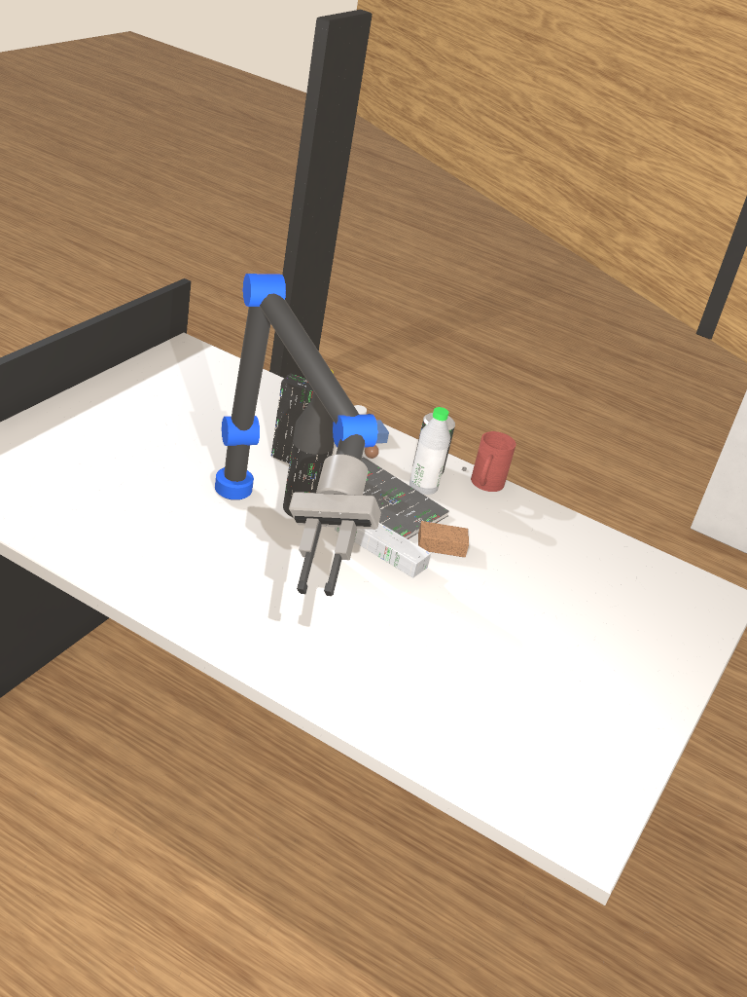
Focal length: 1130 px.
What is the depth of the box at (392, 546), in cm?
206.5
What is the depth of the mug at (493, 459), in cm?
235.4
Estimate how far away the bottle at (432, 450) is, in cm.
226.0
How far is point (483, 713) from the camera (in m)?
1.803
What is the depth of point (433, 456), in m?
2.234
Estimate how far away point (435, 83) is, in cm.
627.8
